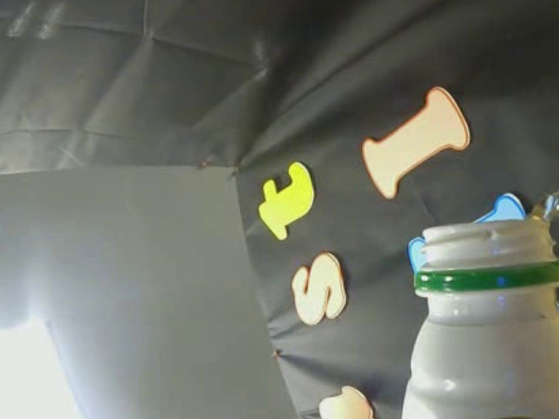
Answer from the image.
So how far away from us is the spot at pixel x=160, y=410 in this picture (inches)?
Looks like 53.6 in.
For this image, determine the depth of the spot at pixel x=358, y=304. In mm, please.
I'd estimate 1071 mm.
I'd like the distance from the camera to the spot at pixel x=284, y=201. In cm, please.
Close to 140.3 cm.
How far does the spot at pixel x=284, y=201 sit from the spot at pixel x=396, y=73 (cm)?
Somewhere around 56.1 cm.
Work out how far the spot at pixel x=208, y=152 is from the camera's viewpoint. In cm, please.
Around 169.4 cm.
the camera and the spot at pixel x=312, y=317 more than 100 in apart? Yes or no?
No
